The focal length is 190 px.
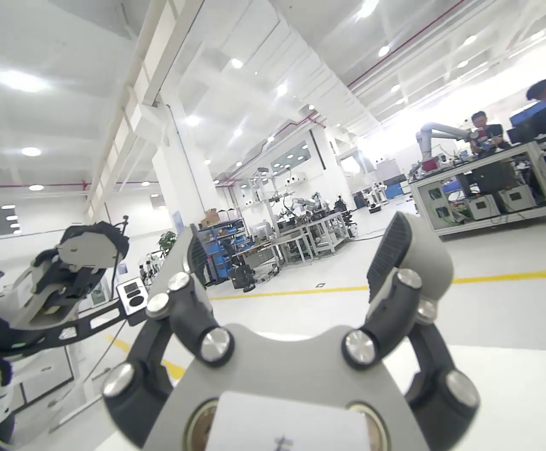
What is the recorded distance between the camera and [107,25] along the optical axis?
3554mm

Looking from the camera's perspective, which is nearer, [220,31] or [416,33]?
[220,31]

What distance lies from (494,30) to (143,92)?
28.835 ft

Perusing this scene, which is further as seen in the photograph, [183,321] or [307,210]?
[307,210]

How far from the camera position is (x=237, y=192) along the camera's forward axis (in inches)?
280.94

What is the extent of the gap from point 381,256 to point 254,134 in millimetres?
7139

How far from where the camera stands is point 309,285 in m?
2.81

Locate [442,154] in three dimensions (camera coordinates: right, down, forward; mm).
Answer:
(2362, -871, 2920)

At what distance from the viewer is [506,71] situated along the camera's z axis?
518.0 centimetres

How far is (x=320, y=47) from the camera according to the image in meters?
5.00

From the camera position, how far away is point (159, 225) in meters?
6.42

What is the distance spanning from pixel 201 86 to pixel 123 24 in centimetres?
163.1

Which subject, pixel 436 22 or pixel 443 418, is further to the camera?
pixel 436 22

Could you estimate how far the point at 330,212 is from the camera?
4784 mm

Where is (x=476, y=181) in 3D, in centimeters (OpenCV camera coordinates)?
(256.4, -40.7, 260.3)

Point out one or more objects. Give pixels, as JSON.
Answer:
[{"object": "zip tie", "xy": [117, 261]}]

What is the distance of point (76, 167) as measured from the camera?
18.796 feet

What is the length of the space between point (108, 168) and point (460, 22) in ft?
33.00
